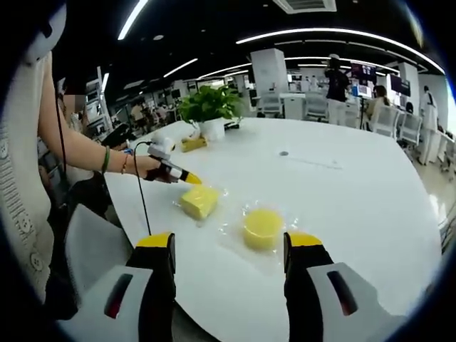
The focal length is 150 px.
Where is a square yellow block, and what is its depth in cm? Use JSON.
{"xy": [198, 202], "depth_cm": 36.0}
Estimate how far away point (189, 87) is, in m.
5.313
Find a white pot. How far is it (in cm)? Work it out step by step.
Location: (212, 128)
Edge pixels: (201, 133), (224, 128)
Apparent size = √((224 - 201)² + (133 - 128)²) = 24 px
True size ≈ 13.8 cm
Distance from the camera = focal length × true size / apparent size = 150 × 13.8 / 24 = 86.2 cm
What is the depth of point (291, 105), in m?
2.796
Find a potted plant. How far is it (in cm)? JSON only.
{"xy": [203, 108], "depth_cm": 67.4}
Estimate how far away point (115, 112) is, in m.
4.148
